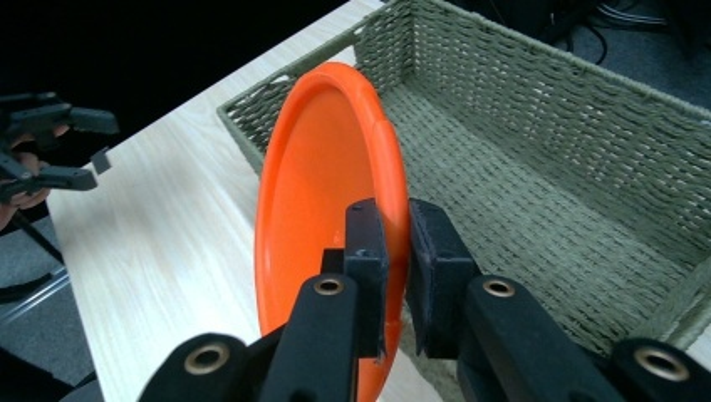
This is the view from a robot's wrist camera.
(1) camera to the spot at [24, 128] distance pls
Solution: 363 mm
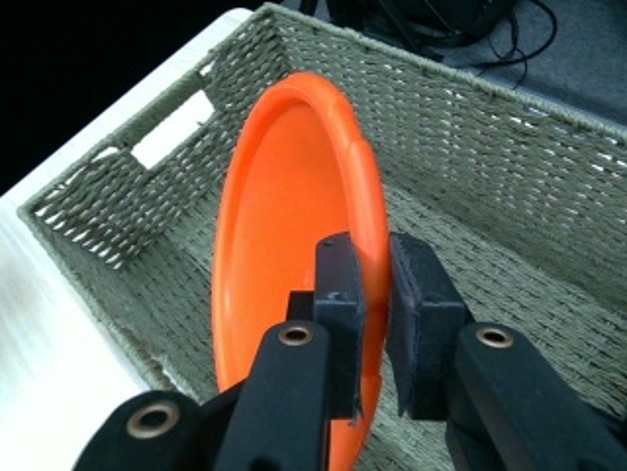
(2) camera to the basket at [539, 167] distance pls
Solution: 276 mm
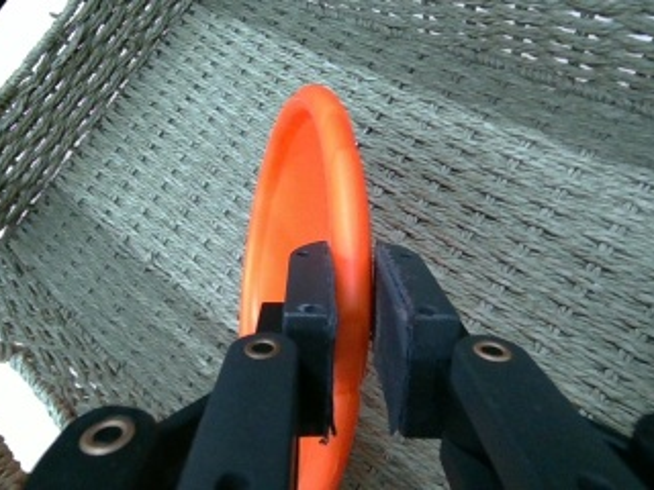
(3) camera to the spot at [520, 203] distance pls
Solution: 211 mm
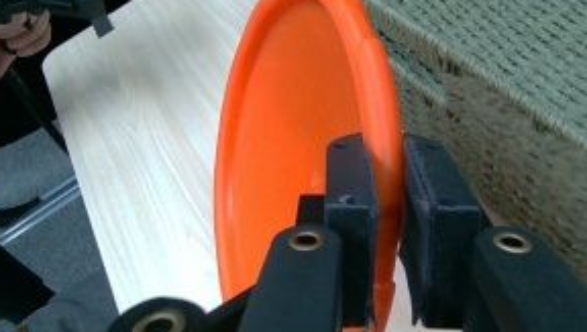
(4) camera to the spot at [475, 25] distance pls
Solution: 358 mm
